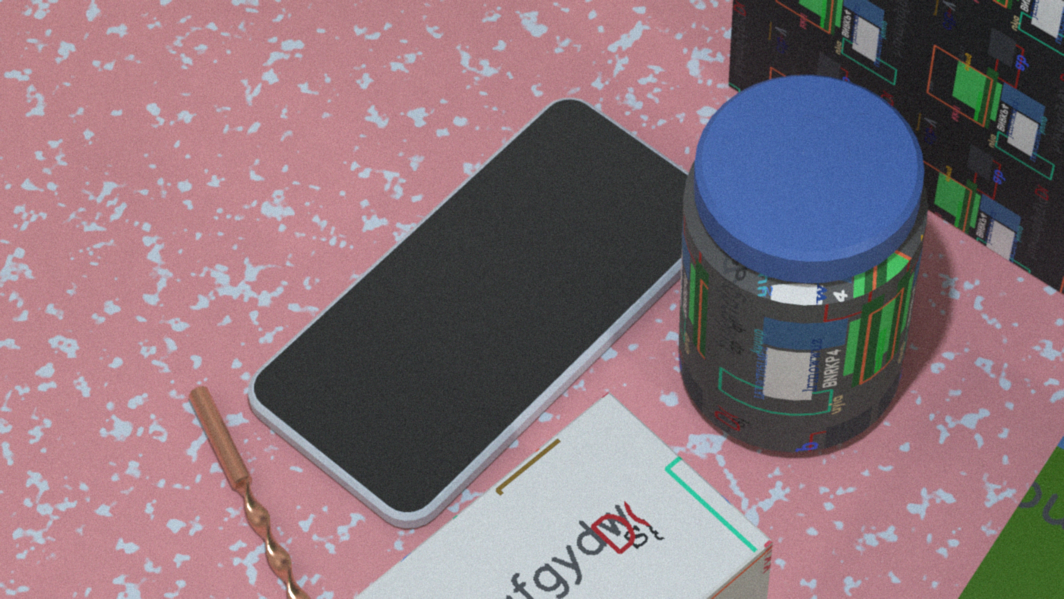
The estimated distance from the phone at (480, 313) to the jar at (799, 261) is 144 millimetres.
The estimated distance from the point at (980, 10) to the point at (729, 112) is 83 millimetres.
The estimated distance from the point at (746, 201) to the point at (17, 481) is 250 millimetres.
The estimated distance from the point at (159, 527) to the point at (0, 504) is 51 millimetres.
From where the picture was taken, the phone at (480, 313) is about 873 millimetres away.
